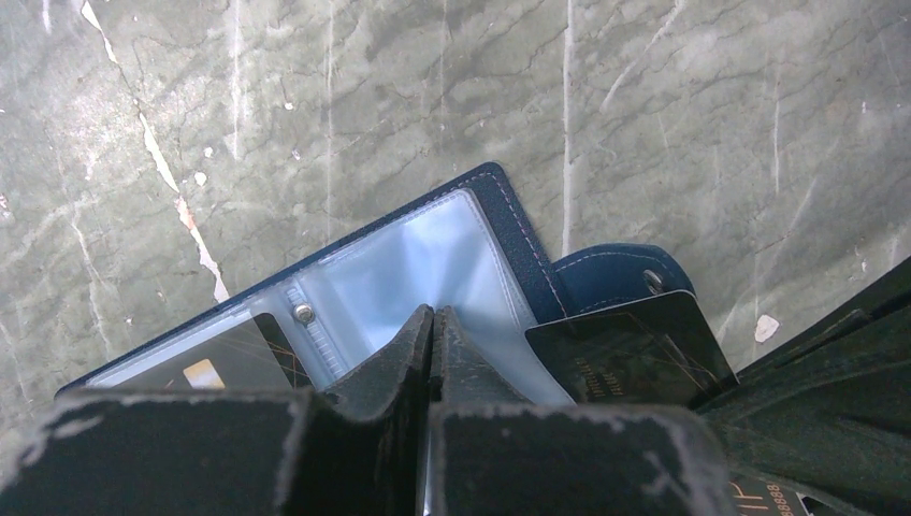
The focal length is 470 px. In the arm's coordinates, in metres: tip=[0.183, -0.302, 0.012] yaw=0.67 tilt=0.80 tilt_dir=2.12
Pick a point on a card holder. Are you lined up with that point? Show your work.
Card holder: at (505, 231)
Going straight down, the gripper lands at: (433, 310)
Error right in the image ≈ 0.023 m
Error up in the image ≈ 0.028 m
Image right, in the arm's axes = (cos(yaw), sin(yaw)) = (cos(0.67), sin(0.67)) = (0.784, 0.621)
Image up, in the arm's axes = (-sin(yaw), cos(yaw)) = (-0.621, 0.784)
Move = error right × image right + error up × image up = 0.023 × (0.784, 0.621) + 0.028 × (-0.621, 0.784) = (0.001, 0.036) m
Target = tip + move = (0.183, -0.302) + (0.001, 0.036) = (0.184, -0.266) m
Distance to move = √(0.001² + 0.036²) = 0.036 m
Lined up (within 0.02 m)? 0.036 ≥ 0.02, so no
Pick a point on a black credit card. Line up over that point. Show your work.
Black credit card: at (628, 349)
Going straight down, the gripper lands at: (433, 310)
Error right in the image ≈ 0.052 m
Error up in the image ≈ -0.005 m
Image right, in the arm's axes = (cos(yaw), sin(yaw)) = (cos(0.67), sin(0.67)) = (0.784, 0.621)
Image up, in the arm's axes = (-sin(yaw), cos(yaw)) = (-0.621, 0.784)
Move = error right × image right + error up × image up = 0.052 × (0.784, 0.621) + (-0.005) × (-0.621, 0.784) = (0.044, 0.028) m
Target = tip + move = (0.183, -0.302) + (0.044, 0.028) = (0.227, -0.274) m
Distance to move = √(0.044² + 0.028²) = 0.052 m
Lined up already (within 0.02 m)? 0.052 ≥ 0.02, so no
